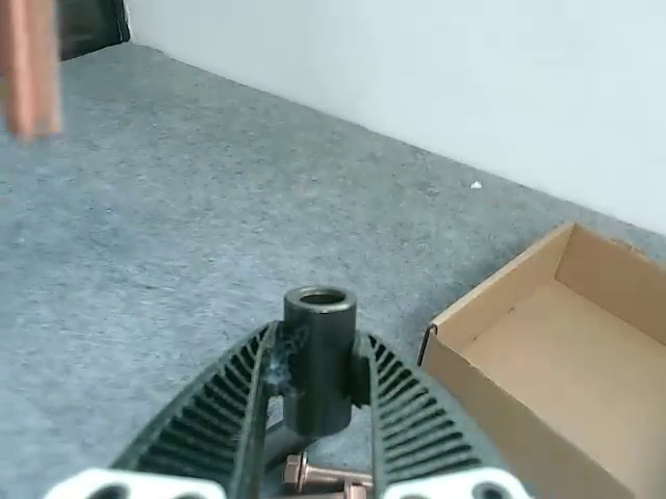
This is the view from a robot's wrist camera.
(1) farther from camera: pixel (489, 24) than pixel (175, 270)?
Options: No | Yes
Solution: Yes
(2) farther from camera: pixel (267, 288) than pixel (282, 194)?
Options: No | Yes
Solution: No
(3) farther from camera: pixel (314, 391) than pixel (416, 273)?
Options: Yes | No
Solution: No
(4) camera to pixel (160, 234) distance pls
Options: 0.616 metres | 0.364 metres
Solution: 0.364 metres
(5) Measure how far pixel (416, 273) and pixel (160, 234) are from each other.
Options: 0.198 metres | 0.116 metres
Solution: 0.198 metres
